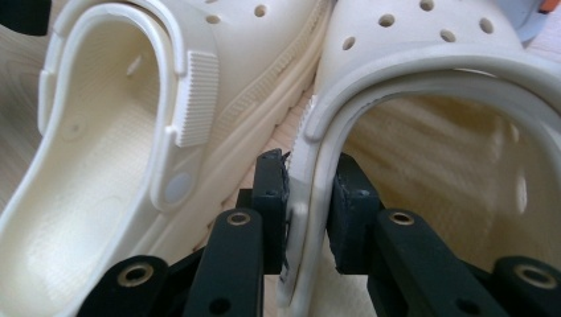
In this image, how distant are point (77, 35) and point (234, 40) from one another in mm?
70

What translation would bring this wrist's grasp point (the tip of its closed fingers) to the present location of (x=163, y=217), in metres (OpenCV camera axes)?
(-0.062, 0.018, 0.018)

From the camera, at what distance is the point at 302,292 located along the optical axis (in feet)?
0.309

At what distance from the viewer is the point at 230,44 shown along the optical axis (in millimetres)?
137

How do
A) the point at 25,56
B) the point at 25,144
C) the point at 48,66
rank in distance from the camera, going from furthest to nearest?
the point at 25,56 > the point at 25,144 > the point at 48,66

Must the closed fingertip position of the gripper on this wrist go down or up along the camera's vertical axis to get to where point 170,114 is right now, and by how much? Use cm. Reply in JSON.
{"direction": "up", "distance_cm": 2.5}

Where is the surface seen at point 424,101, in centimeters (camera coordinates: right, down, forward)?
(8.4, -3.4, 16.6)

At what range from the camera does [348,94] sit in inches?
3.20

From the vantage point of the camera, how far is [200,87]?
111 mm

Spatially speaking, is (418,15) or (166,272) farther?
(418,15)

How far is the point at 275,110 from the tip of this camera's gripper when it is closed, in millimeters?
76

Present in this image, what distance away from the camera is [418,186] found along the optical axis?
0.533 feet

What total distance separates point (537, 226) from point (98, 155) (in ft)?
0.696

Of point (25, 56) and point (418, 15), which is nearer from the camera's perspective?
point (418, 15)

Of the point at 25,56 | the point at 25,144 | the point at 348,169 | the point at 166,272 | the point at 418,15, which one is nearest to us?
the point at 166,272

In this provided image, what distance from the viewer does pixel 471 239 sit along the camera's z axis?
141 millimetres

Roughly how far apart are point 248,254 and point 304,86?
149mm

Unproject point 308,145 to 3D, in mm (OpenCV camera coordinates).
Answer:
(9, -4, 88)

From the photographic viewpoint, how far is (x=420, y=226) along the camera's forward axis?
0.228 feet

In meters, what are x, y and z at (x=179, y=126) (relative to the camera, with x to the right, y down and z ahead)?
(-0.038, -0.013, 0.110)

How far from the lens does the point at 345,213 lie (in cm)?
7.7

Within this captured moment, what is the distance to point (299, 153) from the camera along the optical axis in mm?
90

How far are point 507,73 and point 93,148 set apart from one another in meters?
0.193

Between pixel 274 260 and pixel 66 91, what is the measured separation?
0.137 m

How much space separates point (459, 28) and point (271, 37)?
0.086 meters

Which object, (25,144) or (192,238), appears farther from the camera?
(25,144)

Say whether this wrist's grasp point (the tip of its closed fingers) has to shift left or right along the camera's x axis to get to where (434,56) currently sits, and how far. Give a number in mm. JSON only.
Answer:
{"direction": "right", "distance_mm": 30}
